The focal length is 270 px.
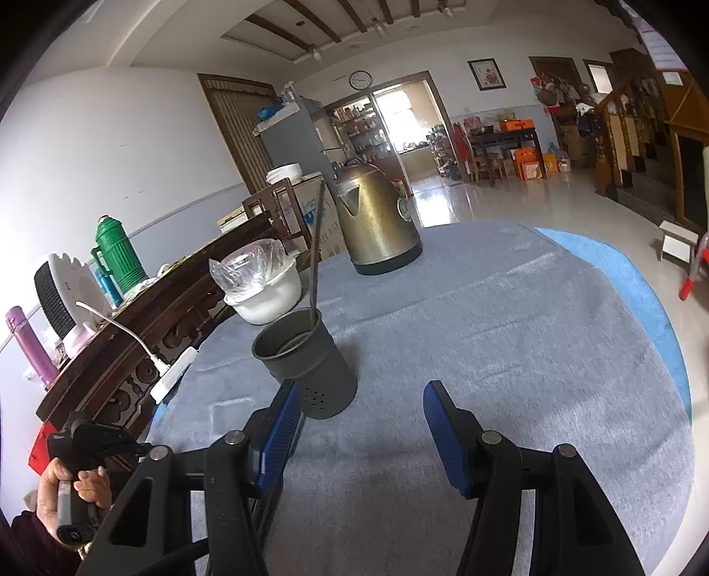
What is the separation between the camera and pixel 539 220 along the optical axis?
1818mm

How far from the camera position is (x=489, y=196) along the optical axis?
2.79 metres

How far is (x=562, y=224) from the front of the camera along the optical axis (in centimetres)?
163.3

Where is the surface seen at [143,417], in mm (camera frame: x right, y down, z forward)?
(-476, 232, 427)

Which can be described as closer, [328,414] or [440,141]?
[328,414]

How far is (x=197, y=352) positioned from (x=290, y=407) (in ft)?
1.90

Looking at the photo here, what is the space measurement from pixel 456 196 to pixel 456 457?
3.79 m

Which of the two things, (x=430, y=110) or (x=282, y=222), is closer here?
(x=282, y=222)

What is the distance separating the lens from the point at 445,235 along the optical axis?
1.942ft

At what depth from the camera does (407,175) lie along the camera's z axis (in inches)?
175.15

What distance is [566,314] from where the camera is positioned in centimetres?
25.4

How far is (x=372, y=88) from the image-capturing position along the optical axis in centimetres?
329.9

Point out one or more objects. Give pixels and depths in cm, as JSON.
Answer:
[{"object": "white bowl", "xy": [266, 297], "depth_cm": 51.4}, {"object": "brass-coloured kettle", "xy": [377, 222], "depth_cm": 49.2}, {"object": "dark holder cup", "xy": [310, 368], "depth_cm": 25.0}, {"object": "round table", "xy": [510, 337], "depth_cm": 27.2}]

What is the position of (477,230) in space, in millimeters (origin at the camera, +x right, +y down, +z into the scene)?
(263, -184, 547)

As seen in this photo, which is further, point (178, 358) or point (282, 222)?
point (282, 222)

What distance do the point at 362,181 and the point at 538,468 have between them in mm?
506

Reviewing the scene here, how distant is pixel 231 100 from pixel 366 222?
10.145ft

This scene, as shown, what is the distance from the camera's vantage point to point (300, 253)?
5.313ft
